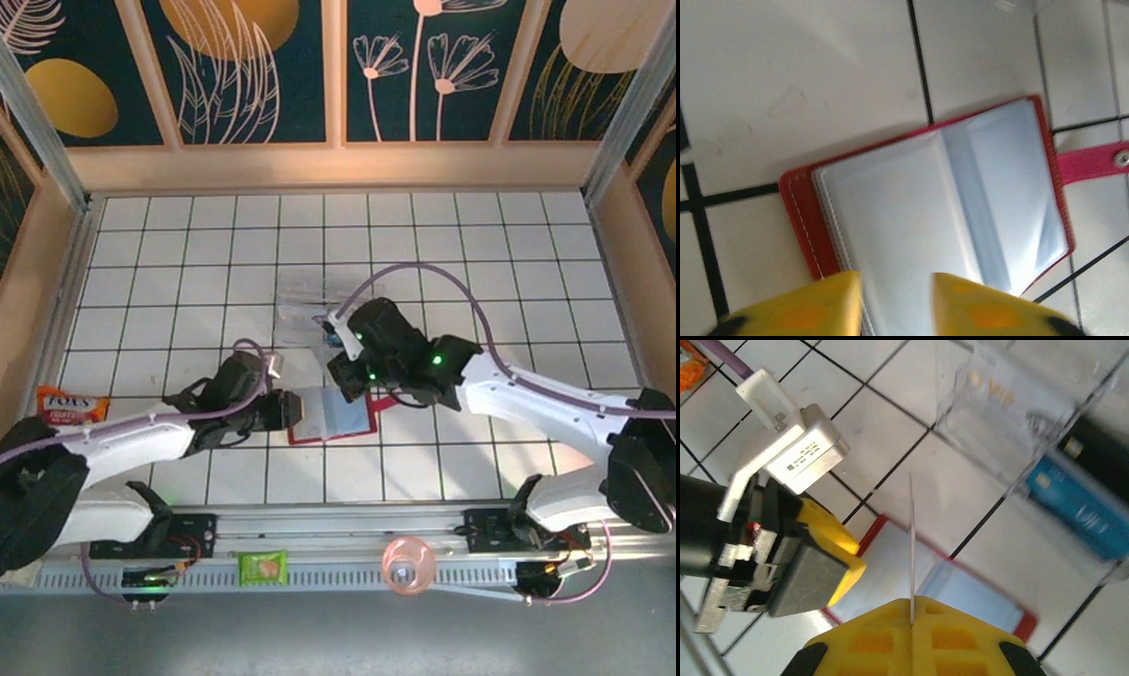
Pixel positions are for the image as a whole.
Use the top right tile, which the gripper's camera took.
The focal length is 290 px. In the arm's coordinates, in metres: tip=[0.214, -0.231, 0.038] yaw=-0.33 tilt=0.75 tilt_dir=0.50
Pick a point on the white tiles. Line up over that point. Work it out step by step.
White tiles: at (787, 89)
Spot straight below the gripper: (865, 273)
Error right in the image ≈ -0.029 m
Error up in the image ≈ 0.068 m
Image right, in the arm's axes = (cos(yaw), sin(yaw)) = (cos(-0.33), sin(-0.33)) = (0.946, -0.324)
Image up, in the arm's axes = (-sin(yaw), cos(yaw)) = (0.324, 0.946)
Move = error right * image right + error up * image up = -0.029 * (0.946, -0.324) + 0.068 * (0.324, 0.946) = (-0.005, 0.074) m
Target = tip + move = (0.214, -0.231) + (-0.005, 0.074) = (0.209, -0.157) m
Length of the move = sqrt((-0.005)^2 + 0.074^2) = 0.074 m
Already lined up (within 0.02 m)? 0.074 >= 0.02, so no
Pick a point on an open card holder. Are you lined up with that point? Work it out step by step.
Open card holder: at (951, 200)
Spot straight below the gripper: (865, 273)
Error right in the image ≈ 0.039 m
Error up in the image ≈ 0.028 m
Image right, in the arm's axes = (cos(yaw), sin(yaw)) = (cos(-0.33), sin(-0.33)) = (0.946, -0.324)
Image up, in the arm's axes = (-sin(yaw), cos(yaw)) = (0.324, 0.946)
Move = error right * image right + error up * image up = 0.039 * (0.946, -0.324) + 0.028 * (0.324, 0.946) = (0.046, 0.014) m
Target = tip + move = (0.214, -0.231) + (0.046, 0.014) = (0.260, -0.217) m
Length of the move = sqrt(0.046^2 + 0.014^2) = 0.048 m
Lined up (within 0.02 m)? 0.048 >= 0.02, so no
